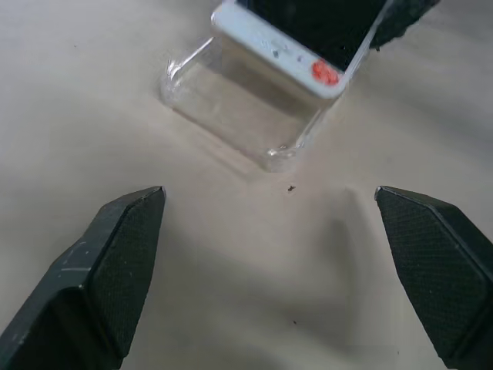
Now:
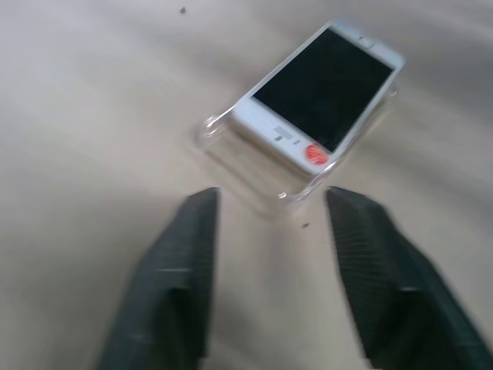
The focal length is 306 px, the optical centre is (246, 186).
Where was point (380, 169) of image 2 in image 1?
[385, 104]
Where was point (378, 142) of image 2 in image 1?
[383, 71]
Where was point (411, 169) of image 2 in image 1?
[424, 102]
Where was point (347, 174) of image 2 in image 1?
[346, 112]
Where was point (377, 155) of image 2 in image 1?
[381, 86]
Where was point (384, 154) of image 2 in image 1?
[390, 85]
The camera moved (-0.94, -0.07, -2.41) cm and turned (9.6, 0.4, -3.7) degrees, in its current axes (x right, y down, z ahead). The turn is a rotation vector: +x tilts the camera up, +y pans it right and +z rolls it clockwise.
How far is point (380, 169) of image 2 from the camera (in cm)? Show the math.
Same point in image 1: (385, 104)
Lens distortion: small
Corrected for the turn = (385, 104) rotated by (-9.6, -0.4, 3.7) degrees = (382, 166)
Disparity in y = 166 − 169 = -3 px, too small to triangulate
Estimated depth ≈ 15.4 cm
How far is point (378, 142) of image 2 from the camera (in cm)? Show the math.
Same point in image 1: (383, 71)
Lens distortion: small
Corrected for the turn = (383, 71) rotated by (-9.6, -0.4, 3.7) degrees = (380, 135)
Disparity in y = 135 − 142 = -7 px, too small to triangulate
Estimated depth ≈ 16.4 cm
